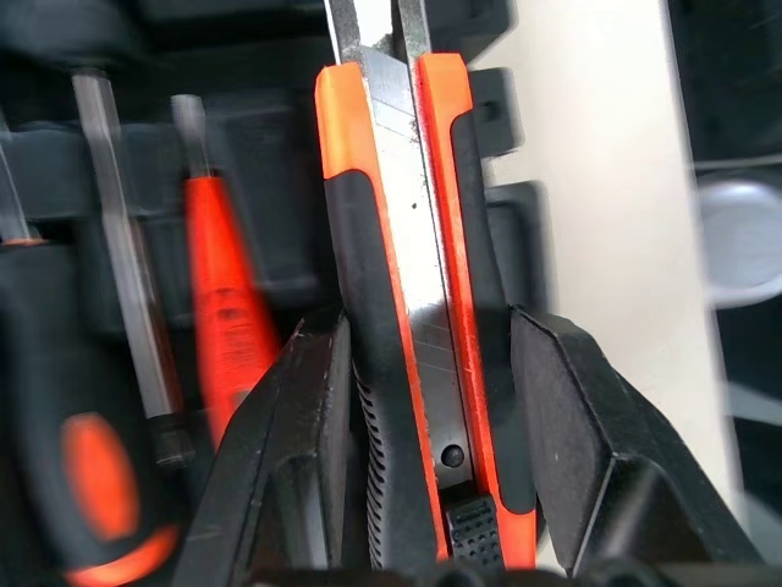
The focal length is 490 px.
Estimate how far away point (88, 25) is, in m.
0.099
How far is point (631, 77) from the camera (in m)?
0.143
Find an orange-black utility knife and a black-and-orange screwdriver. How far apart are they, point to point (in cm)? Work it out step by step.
Orange-black utility knife: at (452, 492), depth ≈ 10.7 cm
Black-and-orange screwdriver: at (237, 336), depth ≈ 10.6 cm
Gap across the image ≈ 5.9 cm
Depth gap = 10.7 − 10.6 = 0.1 cm
Straight-line distance = √(gap across the image² + depth gap²) = √(5.9² + 0.1²) = 5.9 cm
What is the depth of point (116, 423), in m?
0.108
